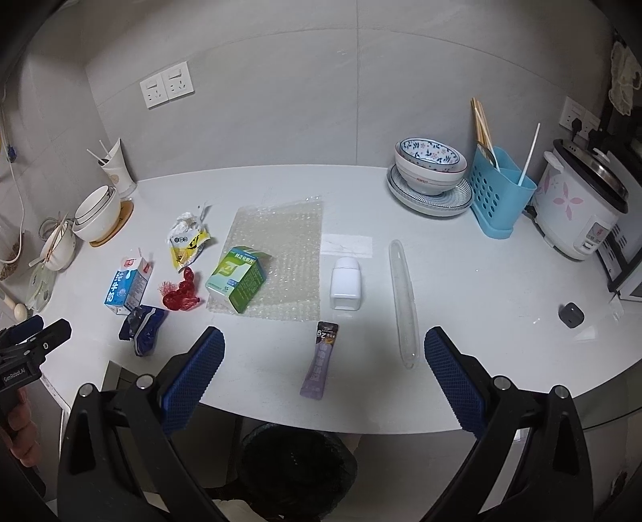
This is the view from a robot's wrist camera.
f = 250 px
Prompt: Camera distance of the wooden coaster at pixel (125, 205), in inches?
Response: ~21.9 inches.

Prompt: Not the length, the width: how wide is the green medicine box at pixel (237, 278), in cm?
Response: ~6.8 centimeters.

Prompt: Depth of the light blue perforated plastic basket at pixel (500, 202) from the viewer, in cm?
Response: ~36.1 centimeters.

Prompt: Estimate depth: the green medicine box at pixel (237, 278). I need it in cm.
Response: ~31.9 centimeters.

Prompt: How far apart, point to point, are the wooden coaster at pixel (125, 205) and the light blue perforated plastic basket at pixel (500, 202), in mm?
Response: ~951 millimeters.

